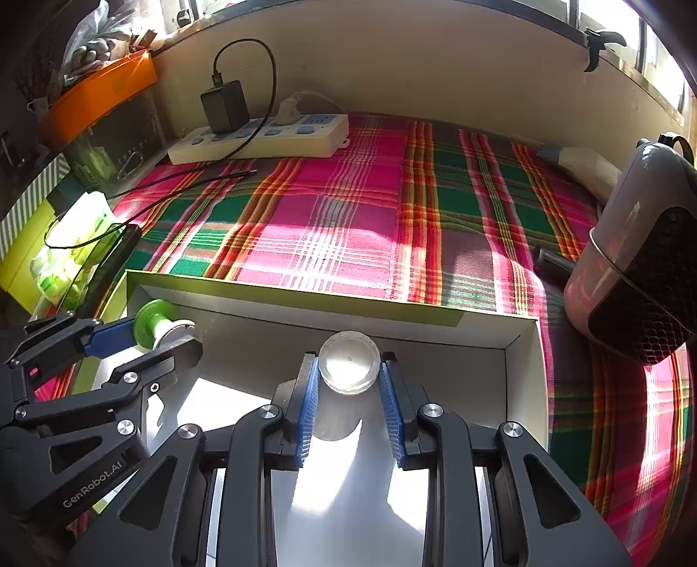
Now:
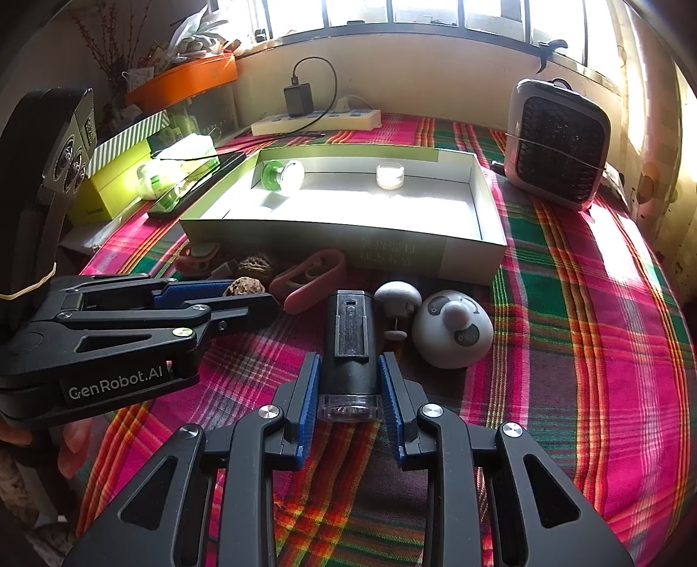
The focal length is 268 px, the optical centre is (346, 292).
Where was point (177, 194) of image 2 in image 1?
[78, 291]
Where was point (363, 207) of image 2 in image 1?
hidden
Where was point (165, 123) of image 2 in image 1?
[64, 171]
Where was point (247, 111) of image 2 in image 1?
[176, 119]
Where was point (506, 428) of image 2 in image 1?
on the gripper
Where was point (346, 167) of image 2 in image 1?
[265, 314]
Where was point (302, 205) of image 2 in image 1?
hidden
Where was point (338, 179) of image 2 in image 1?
[251, 346]
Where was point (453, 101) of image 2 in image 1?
[460, 98]
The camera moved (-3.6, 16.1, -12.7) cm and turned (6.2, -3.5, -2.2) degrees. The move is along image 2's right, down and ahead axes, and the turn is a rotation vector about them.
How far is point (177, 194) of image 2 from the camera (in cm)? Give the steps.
Match in image 1: (78, 291)
Lens distortion: too large to triangulate
Depth ≈ 33.0 cm
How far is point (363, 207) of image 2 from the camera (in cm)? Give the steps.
Match in image 1: hidden, so can't triangulate
Depth ≈ 22.4 cm
